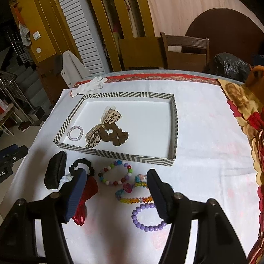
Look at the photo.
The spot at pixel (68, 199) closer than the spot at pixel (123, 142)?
Yes
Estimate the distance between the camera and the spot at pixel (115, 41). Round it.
Approx. 87 centimeters
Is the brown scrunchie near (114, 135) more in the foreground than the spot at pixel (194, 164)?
No
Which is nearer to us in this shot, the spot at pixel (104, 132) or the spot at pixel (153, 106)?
The spot at pixel (104, 132)
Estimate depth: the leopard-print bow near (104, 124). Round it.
Approx. 33 centimeters
